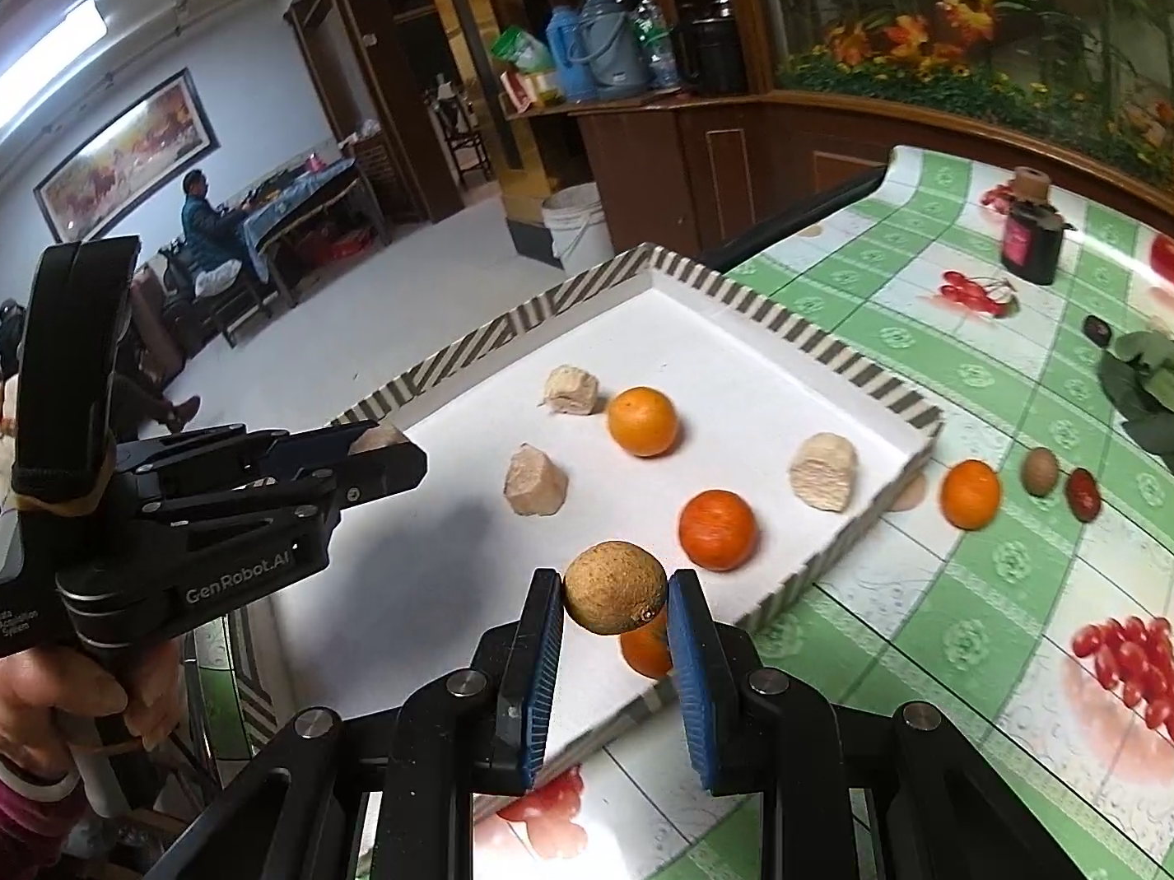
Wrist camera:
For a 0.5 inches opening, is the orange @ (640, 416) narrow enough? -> no
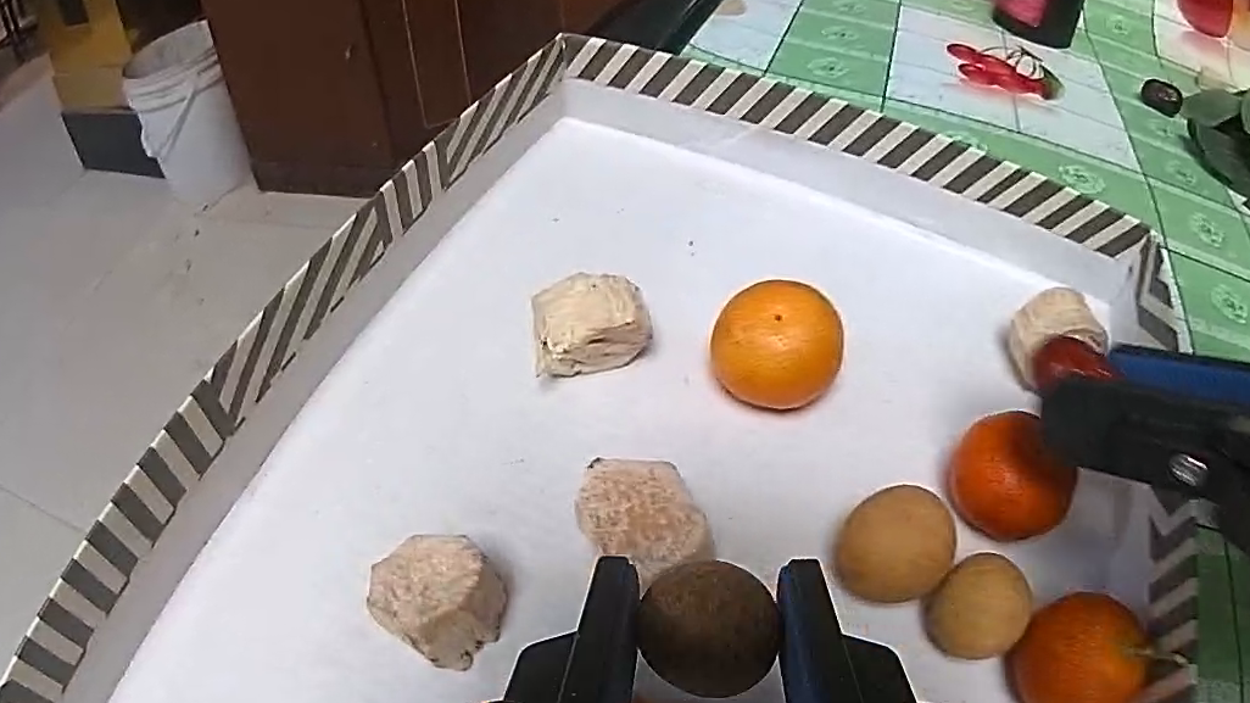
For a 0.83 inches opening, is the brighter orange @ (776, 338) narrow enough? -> no
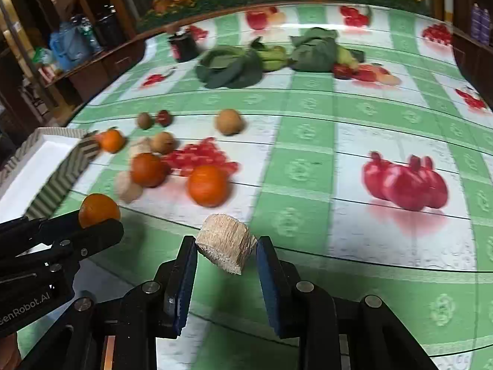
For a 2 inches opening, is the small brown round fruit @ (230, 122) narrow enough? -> yes
